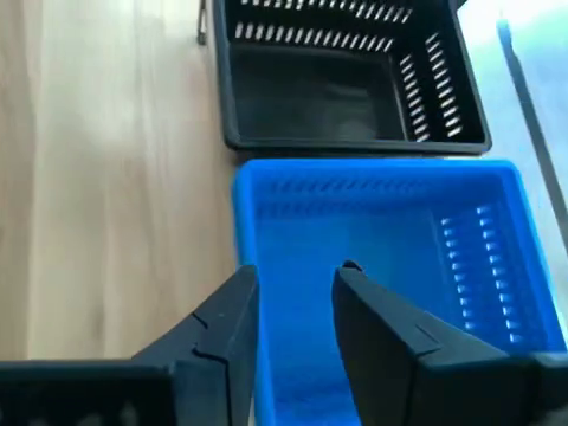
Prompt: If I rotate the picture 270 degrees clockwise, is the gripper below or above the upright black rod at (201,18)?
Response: above

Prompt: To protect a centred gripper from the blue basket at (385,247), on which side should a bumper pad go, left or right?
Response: right

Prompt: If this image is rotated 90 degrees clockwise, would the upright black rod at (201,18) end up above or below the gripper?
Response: above

